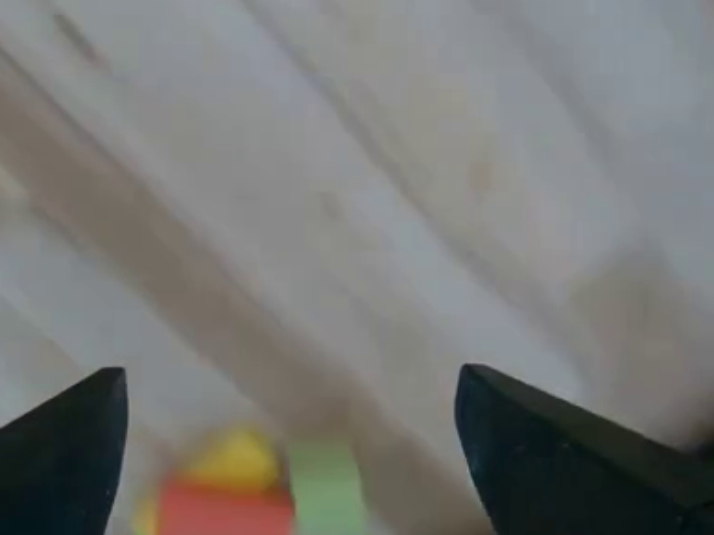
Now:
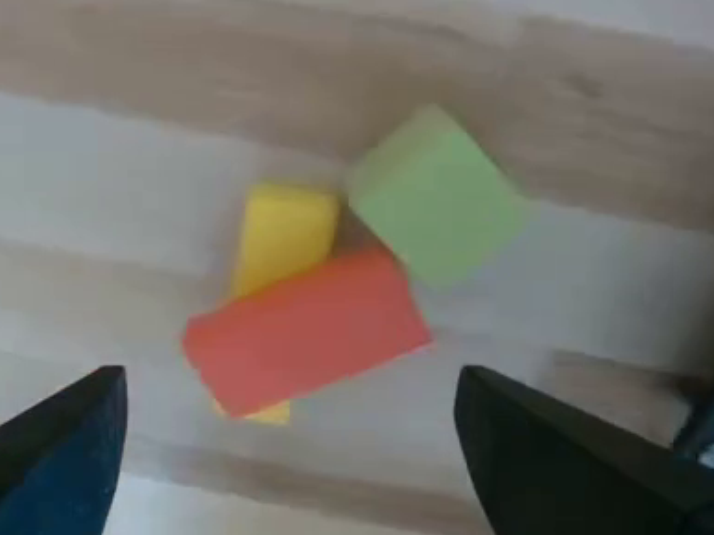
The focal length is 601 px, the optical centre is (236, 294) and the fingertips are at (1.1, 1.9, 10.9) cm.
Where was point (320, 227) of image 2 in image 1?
[263, 470]
